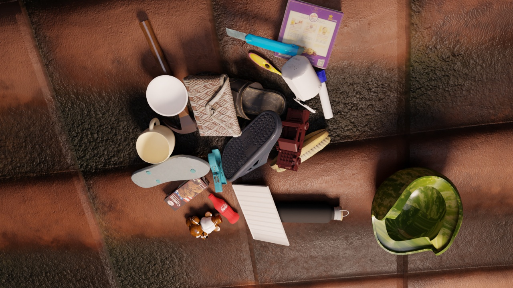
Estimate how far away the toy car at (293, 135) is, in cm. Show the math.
Opposite edges: (298, 109), (285, 168)
Actual span across the view ≈ 16.6 cm
Span in pixels = sqrt((298 - 285)^2 + (168 - 109)^2) = 60 px
Focal length ≈ 370 px
Depth = focal length * actual span / span in pixels = 370 * 16.6 / 60 = 102.4 cm
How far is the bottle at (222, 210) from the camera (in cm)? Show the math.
Opposite edges: (209, 194), (237, 221)
Actual span across the view ≈ 12.0 cm
Span in pixels = sqrt((237 - 209)^2 + (221 - 194)^2) = 39 px
Depth = focal length * actual span / span in pixels = 370 * 12.0 / 39 = 113.8 cm
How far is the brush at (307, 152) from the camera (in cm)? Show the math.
Opposite edges: (273, 169), (328, 131)
Actual span across the view ≈ 19.0 cm
Span in pixels = sqrt((328 - 273)^2 + (169 - 131)^2) = 67 px
Depth = focal length * actual span / span in pixels = 370 * 19.0 / 67 = 104.9 cm
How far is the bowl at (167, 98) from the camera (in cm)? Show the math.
Opposite edges: (145, 95), (188, 95)
Actual span across the view ≈ 11.4 cm
Span in pixels = 188 - 145 = 43 px
Depth = focal length * actual span / span in pixels = 370 * 11.4 / 43 = 98.1 cm
